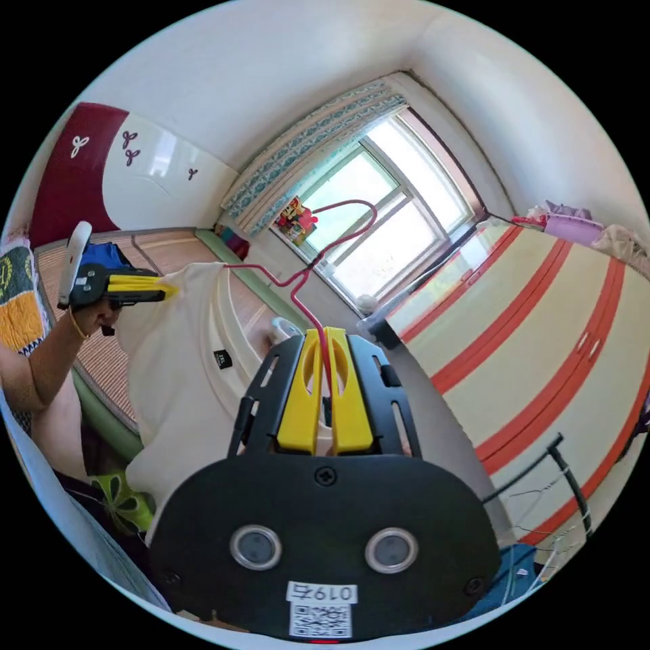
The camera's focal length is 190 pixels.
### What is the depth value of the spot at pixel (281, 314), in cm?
about 183 cm

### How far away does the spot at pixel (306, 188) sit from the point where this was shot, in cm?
about 180 cm

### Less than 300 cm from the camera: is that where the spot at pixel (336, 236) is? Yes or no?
yes

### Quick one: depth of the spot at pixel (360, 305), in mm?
about 2304 mm

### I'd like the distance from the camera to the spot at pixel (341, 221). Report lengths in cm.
about 202 cm

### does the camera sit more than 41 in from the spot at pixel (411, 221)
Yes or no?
yes

